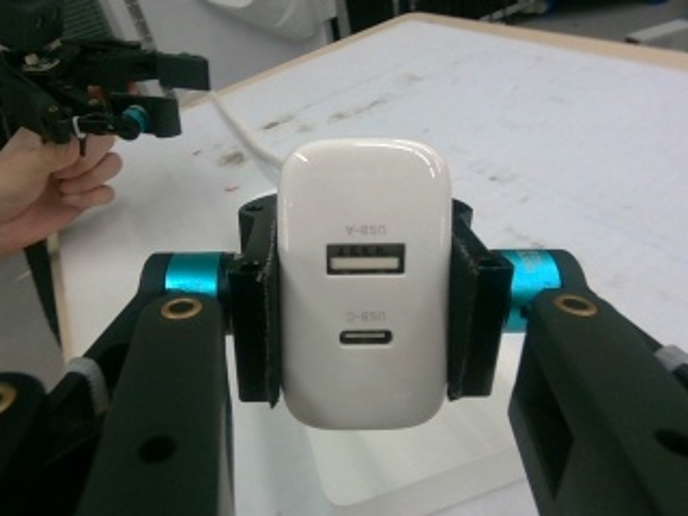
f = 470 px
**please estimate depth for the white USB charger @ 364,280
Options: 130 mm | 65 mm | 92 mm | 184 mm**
92 mm

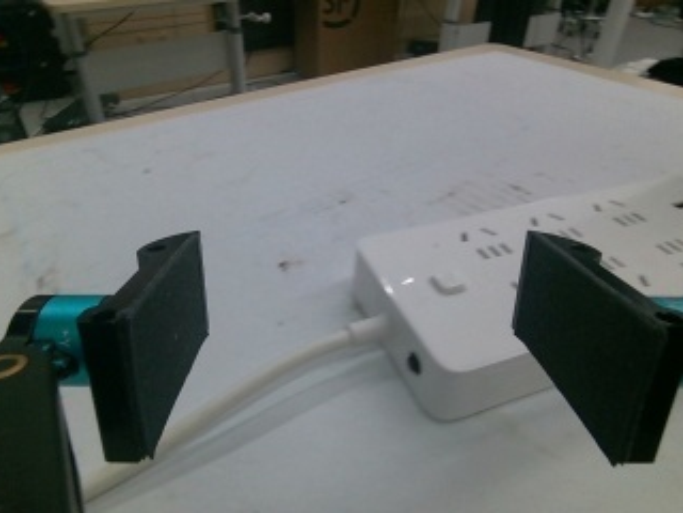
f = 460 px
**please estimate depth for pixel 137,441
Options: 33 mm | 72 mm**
72 mm

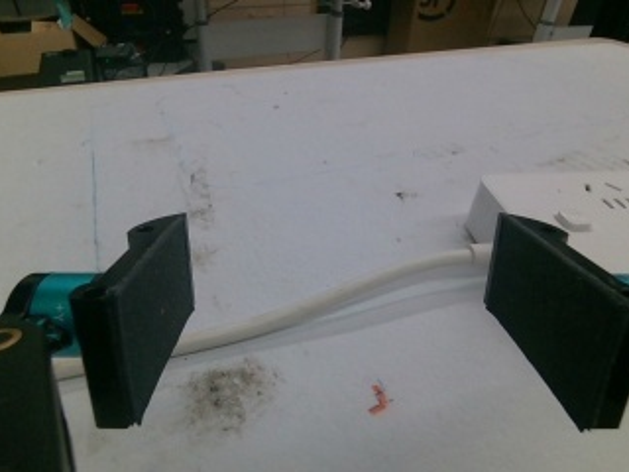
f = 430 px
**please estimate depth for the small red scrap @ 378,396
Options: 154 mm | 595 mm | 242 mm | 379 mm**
154 mm

